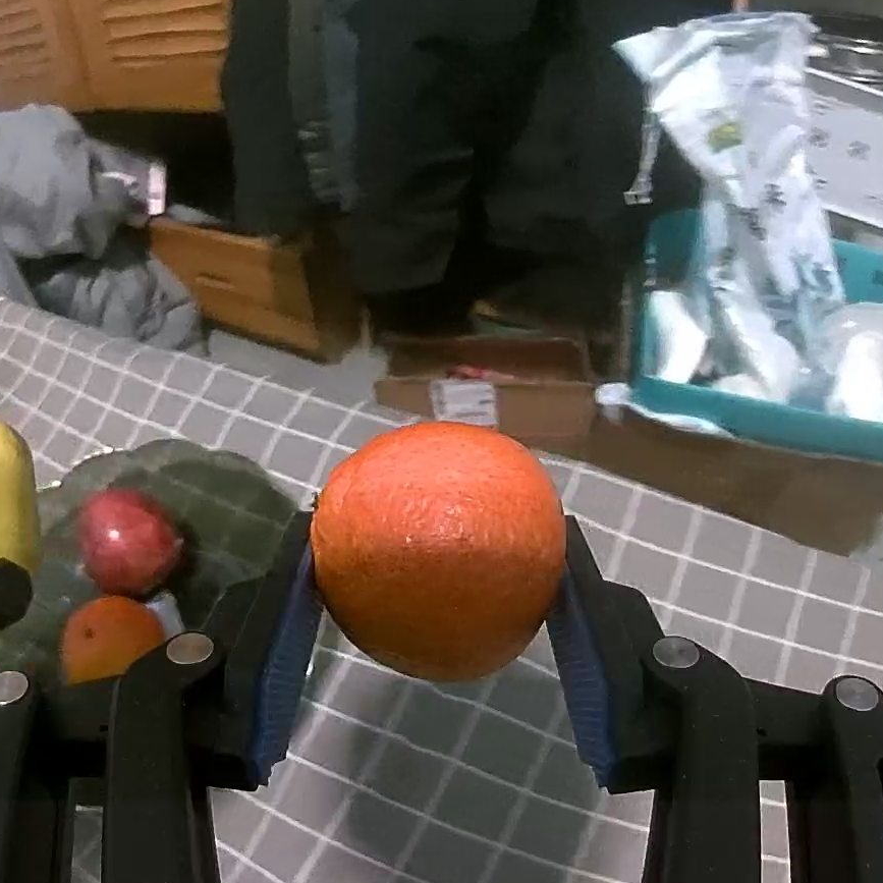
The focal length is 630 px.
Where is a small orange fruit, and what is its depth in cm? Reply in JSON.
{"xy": [438, 533], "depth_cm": 9.4}
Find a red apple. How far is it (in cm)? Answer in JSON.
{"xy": [127, 533], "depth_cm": 32.6}
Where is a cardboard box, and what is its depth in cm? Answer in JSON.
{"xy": [535, 394], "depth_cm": 74.7}
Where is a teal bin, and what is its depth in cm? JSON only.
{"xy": [874, 275], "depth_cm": 59.1}
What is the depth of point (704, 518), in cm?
35.2
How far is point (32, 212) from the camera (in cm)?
71.8
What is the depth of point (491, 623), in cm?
9.3
